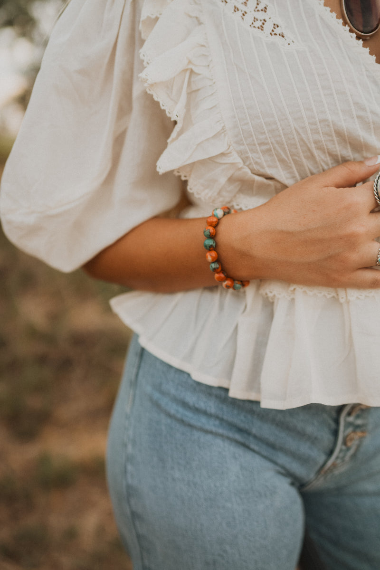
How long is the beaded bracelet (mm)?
About 63 millimetres.
